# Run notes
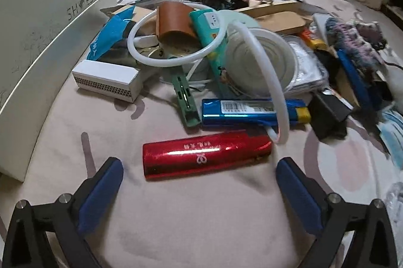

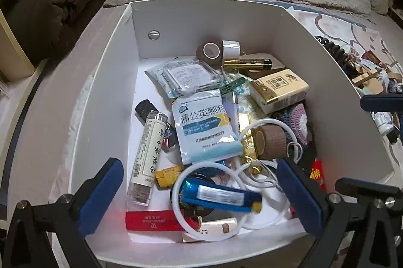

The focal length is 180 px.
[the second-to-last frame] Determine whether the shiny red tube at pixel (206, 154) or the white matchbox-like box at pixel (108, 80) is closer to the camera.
shiny red tube

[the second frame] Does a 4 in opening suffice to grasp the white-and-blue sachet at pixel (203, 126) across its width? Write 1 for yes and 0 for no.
1

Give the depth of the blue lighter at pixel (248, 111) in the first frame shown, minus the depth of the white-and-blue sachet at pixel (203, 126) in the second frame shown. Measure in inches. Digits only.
-3.4

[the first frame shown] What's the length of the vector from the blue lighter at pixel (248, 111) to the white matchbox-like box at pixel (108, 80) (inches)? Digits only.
4.0

